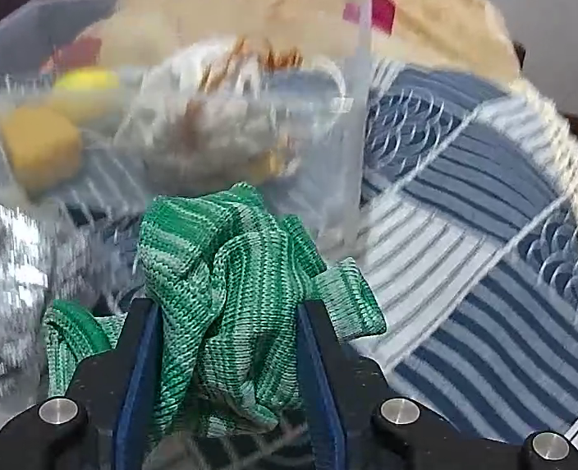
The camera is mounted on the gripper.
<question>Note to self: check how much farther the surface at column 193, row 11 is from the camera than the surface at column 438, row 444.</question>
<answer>Approximately 26.6 in.</answer>
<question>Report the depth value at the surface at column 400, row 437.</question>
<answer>Approximately 2.9 in.</answer>
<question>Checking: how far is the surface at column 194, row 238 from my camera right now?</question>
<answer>Approximately 4.7 in.</answer>
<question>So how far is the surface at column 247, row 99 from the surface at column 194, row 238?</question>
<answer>Approximately 3.6 in.</answer>
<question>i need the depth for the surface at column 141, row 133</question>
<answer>Approximately 8.4 in.</answer>
